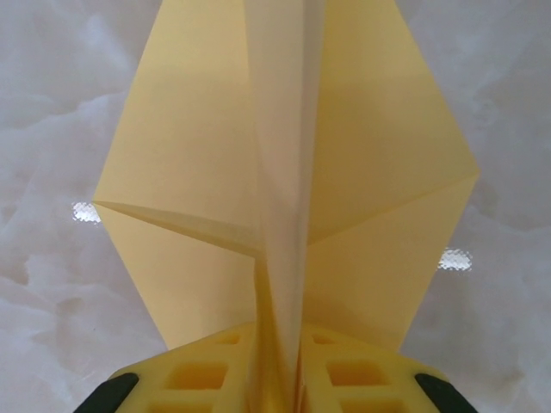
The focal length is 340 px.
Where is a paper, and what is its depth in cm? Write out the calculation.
Position in the image: (263, 101)
Opposite edges: (118, 128), (441, 249)
Span in pixels = √((441 − 118)² + (249 − 128)²) = 345 px
Real span ≈ 10.3 cm
Distance = focal length × real span ÷ span in pixels = 340 × 10.3 ÷ 345 = 10.2 cm
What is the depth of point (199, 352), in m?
0.072
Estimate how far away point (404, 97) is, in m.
0.100
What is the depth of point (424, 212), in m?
0.099
